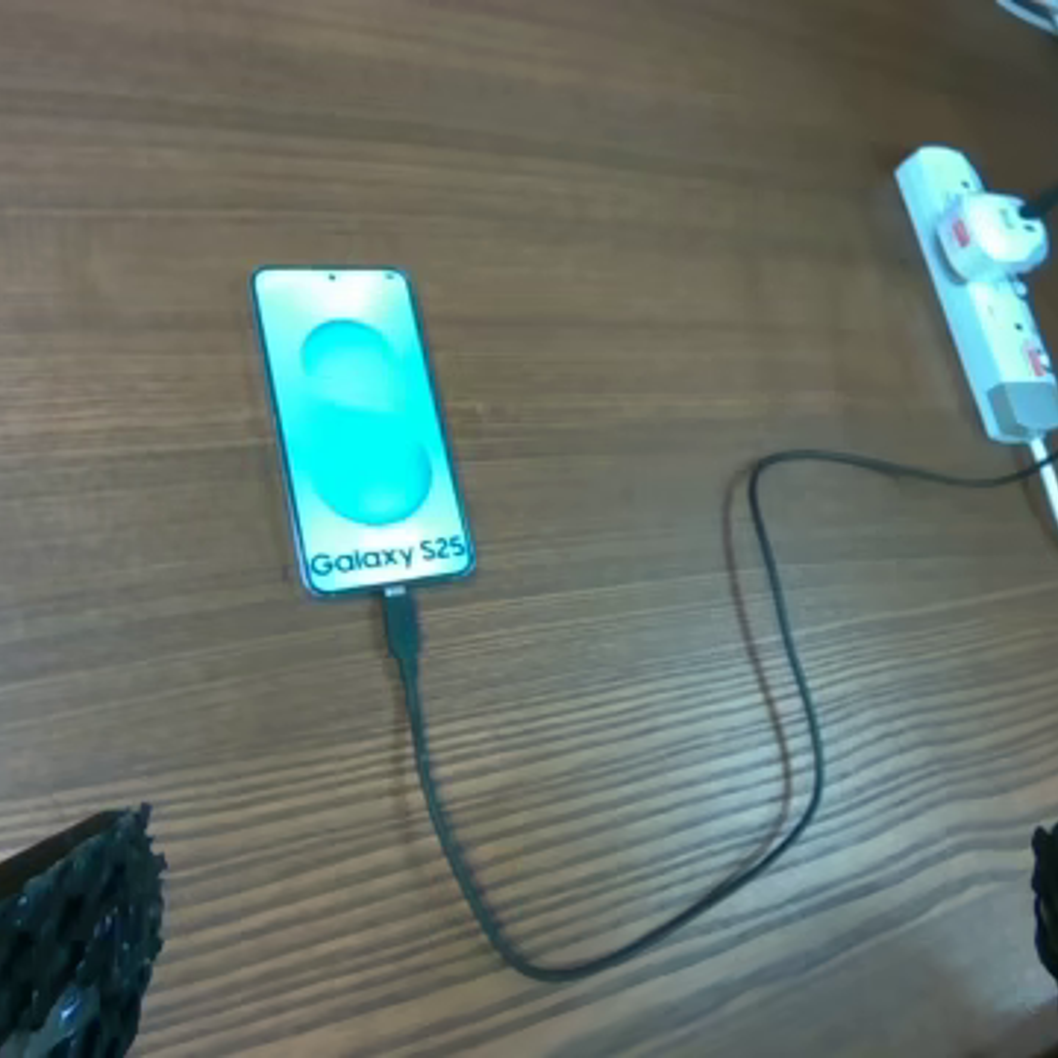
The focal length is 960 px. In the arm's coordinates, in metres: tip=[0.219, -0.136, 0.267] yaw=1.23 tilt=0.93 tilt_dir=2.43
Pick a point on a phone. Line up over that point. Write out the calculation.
Phone: at (377, 515)
Going straight down, the gripper lands at: (255, 903)
Error right in the image: about 0.025 m
Error up in the image: about 0.147 m
Image right, in the arm's axes = (cos(yaw), sin(yaw)) = (cos(1.23), sin(1.23)) = (0.334, 0.942)
Image up, in the arm's axes = (-sin(yaw), cos(yaw)) = (-0.942, 0.334)
Move = error right * image right + error up * image up = 0.025 * (0.334, 0.942) + 0.147 * (-0.942, 0.334) = (-0.130, 0.073) m
Goal = tip + move = (0.219, -0.136) + (-0.130, 0.073) = (0.089, -0.063) m
Distance to move = sqrt((-0.130)^2 + 0.073^2) = 0.149 m
Already lined up (within 0.02 m)? 0.149 >= 0.02, so no
